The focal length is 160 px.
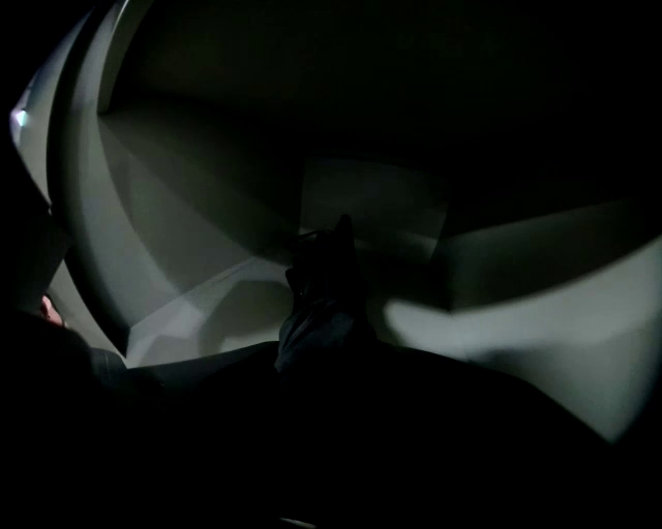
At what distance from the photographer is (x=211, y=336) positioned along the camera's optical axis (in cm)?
11.2

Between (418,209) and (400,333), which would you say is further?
(418,209)

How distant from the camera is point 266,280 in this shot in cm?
20.2

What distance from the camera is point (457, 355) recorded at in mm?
118

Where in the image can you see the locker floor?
[498, 320]

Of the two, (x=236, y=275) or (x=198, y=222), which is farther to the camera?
(x=236, y=275)

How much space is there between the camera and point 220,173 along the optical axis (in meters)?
0.154

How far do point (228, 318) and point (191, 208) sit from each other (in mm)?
127

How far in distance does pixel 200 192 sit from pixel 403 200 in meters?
0.339

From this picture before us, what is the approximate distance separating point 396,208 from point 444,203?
99 mm

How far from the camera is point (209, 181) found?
143mm

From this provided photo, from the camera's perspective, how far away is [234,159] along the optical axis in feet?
0.538

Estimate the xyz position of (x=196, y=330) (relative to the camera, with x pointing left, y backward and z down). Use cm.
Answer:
(12.8, -11.3, 6.3)

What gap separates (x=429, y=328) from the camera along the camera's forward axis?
15.4 cm

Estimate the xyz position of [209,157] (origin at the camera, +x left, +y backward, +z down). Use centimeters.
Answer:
(13.9, -13.1, -12.1)

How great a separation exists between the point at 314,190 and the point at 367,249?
186mm

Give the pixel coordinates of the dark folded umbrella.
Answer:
[323, 293]

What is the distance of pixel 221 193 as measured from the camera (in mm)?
167

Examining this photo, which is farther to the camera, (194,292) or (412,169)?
(412,169)
